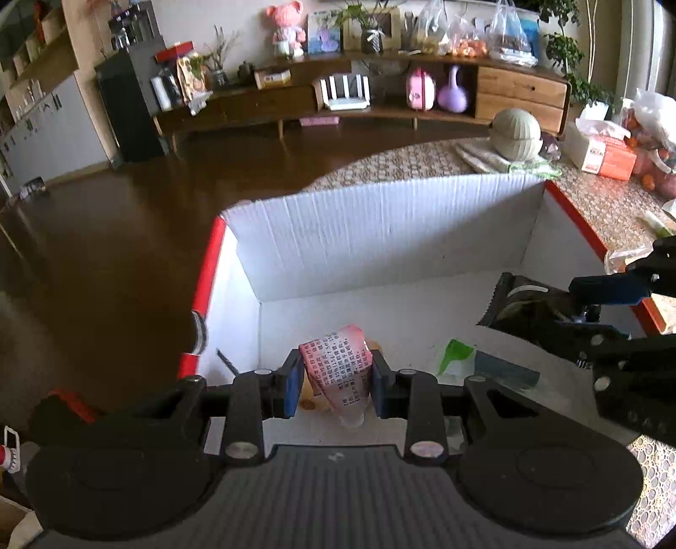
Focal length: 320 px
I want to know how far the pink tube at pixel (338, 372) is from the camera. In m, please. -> roughly 0.13 m
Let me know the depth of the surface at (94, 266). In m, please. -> roughly 1.31 m
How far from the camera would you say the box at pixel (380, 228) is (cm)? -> roughly 25 cm
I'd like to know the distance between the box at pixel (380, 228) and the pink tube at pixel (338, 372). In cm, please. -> roughly 16 cm
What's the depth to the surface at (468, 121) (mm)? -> roughly 1394 mm
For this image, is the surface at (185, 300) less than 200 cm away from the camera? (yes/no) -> yes
